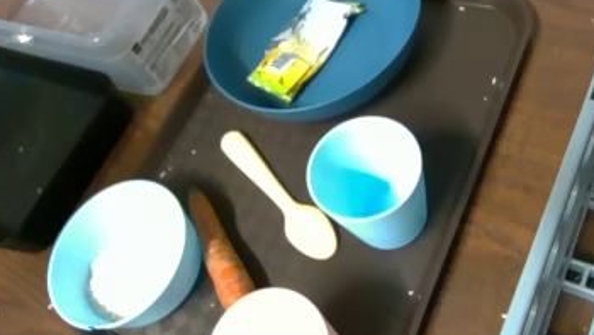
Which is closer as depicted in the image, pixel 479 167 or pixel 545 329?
pixel 545 329

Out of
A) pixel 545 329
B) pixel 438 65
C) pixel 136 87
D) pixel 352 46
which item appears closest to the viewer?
pixel 545 329

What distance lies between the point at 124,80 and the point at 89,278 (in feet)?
0.652

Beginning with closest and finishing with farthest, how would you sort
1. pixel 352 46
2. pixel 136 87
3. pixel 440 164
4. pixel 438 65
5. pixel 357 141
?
pixel 357 141, pixel 440 164, pixel 438 65, pixel 352 46, pixel 136 87

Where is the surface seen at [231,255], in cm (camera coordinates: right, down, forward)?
(-4.8, 6.8, 43.6)

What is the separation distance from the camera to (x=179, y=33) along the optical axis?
1.878 feet

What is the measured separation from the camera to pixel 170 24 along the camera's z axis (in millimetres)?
560

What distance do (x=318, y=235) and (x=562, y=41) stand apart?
0.261 metres

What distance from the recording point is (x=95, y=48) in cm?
51.5

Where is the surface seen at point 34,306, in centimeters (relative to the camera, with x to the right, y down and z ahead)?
(-22.4, 12.1, 51.5)

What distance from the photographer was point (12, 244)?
52.2cm

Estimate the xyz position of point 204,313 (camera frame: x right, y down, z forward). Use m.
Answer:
(-0.070, 0.114, 0.443)

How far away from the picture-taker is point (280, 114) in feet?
1.503

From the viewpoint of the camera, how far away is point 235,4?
54.2cm

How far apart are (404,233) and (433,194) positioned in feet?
0.174

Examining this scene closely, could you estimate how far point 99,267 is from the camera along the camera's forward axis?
1.597ft

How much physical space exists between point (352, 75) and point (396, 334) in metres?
0.233

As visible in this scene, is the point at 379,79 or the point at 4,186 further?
the point at 4,186

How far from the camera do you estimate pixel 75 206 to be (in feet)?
1.812

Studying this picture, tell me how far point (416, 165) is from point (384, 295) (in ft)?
0.343

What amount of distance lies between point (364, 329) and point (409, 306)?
0.119ft

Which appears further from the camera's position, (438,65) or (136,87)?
(136,87)

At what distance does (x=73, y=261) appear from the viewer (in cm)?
47.8
